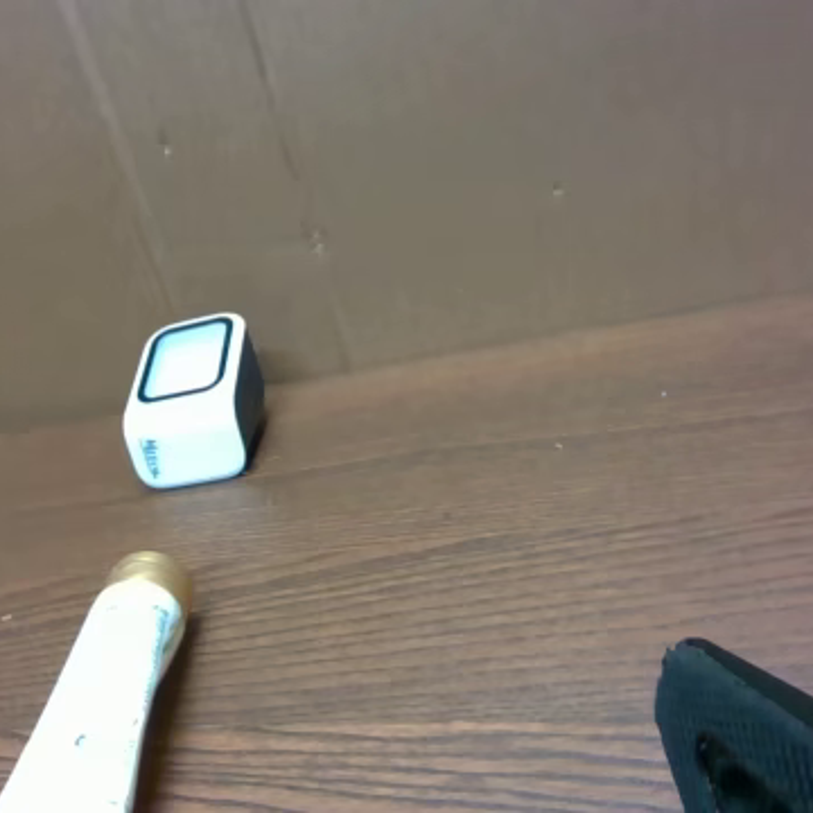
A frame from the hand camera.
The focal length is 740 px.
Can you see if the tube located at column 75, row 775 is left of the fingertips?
Yes

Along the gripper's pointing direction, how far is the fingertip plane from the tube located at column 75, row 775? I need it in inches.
About 5.0 in, forward only.

